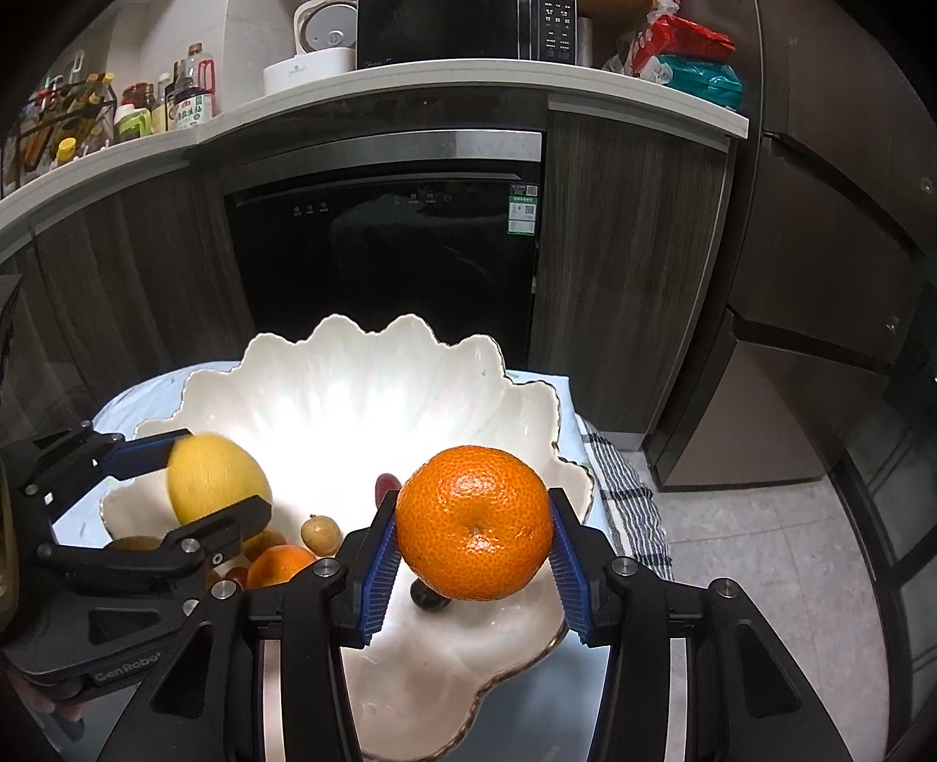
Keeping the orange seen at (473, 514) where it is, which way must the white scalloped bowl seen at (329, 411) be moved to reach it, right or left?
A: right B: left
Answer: A: right
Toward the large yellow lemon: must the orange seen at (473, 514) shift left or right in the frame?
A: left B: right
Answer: A: left
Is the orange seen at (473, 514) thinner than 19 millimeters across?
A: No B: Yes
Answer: A: No
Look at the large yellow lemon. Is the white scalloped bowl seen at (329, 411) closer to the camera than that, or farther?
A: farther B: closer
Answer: A: farther
